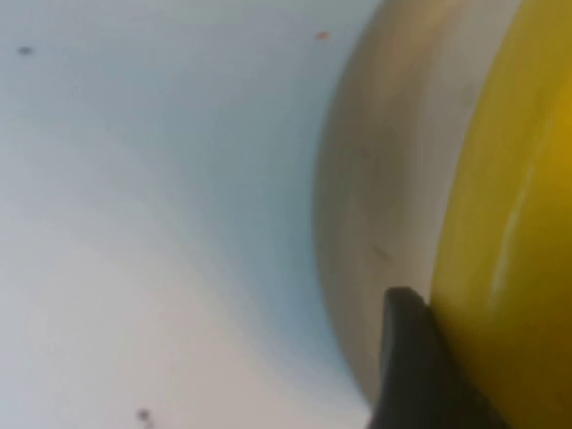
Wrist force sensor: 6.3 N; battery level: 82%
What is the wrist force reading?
6.3 N

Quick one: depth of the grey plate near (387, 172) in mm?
193 mm

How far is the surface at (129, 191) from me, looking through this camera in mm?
205 mm

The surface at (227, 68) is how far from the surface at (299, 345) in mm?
96 mm

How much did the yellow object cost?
The photo can't show what the yellow object cost.

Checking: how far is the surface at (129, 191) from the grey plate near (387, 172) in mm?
88 mm

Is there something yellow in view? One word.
Yes

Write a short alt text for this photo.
A blurry close-up of a smooth yellow object in front of a round, greyish dish on a pale, speckled surface.

